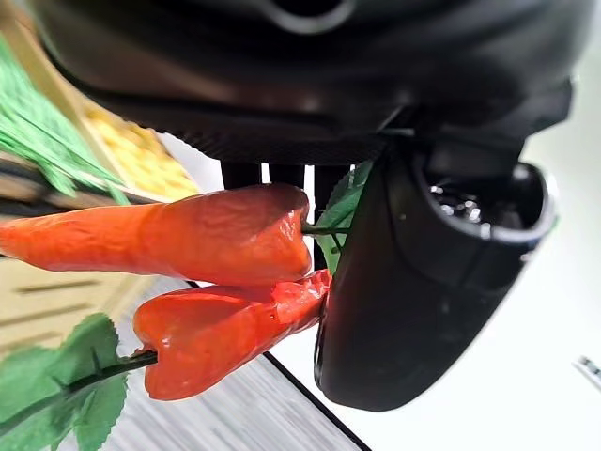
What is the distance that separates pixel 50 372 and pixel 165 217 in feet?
0.156

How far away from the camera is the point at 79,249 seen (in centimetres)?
8.9

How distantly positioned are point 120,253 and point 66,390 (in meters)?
0.038

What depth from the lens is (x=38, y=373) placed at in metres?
0.068

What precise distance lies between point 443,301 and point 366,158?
0.133 ft

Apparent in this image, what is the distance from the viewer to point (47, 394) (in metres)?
0.068

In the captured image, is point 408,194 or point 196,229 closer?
point 408,194

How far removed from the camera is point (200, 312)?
0.288 feet

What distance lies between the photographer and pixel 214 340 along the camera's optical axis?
86mm

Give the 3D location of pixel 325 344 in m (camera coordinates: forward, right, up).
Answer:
(0.081, 0.003, -0.030)

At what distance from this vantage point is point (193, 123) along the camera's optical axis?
0.057 m

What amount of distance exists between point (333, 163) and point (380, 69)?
0.121 ft

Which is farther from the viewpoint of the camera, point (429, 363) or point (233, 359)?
point (233, 359)

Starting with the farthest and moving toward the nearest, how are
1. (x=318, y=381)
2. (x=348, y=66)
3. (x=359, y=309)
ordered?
(x=318, y=381), (x=359, y=309), (x=348, y=66)

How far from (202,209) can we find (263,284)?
0.029m

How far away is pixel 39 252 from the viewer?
0.297ft

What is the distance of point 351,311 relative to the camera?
2.72 inches

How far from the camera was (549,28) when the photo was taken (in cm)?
4.1

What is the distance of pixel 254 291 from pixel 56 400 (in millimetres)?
55

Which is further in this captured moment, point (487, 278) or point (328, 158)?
point (328, 158)

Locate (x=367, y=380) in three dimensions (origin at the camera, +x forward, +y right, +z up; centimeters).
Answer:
(7.8, 1.4, -3.8)

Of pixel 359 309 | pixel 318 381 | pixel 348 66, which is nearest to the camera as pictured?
pixel 348 66

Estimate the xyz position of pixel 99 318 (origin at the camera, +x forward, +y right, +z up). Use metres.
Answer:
(0.086, -0.065, -0.024)
